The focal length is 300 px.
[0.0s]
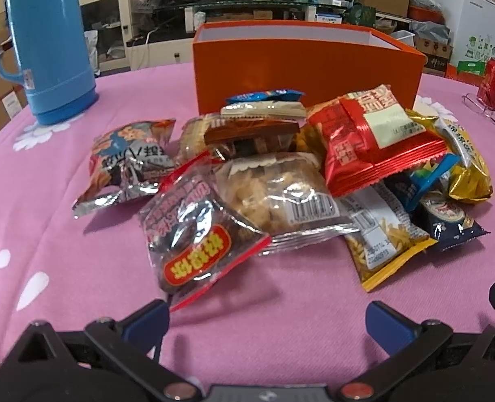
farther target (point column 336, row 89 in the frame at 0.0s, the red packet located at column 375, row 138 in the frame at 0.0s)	point column 336, row 89 in the frame at 0.0s
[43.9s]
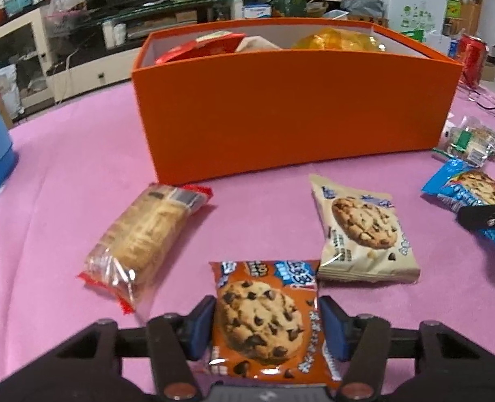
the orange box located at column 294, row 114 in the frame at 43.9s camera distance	22 centimeters
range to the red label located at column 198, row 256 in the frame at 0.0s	17 centimeters
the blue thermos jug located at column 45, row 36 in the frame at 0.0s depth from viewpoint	33 centimeters
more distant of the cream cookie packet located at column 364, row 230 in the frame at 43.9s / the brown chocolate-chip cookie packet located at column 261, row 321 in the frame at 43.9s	the cream cookie packet
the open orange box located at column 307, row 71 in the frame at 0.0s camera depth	29 centimeters
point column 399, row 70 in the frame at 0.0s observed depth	28 centimeters
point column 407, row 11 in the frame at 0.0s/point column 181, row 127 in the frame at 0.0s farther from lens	point column 407, row 11 in the frame at 0.0s
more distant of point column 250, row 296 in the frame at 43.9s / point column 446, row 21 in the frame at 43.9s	point column 446, row 21 in the frame at 43.9s
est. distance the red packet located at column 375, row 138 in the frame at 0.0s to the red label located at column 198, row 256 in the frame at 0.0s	14 centimeters
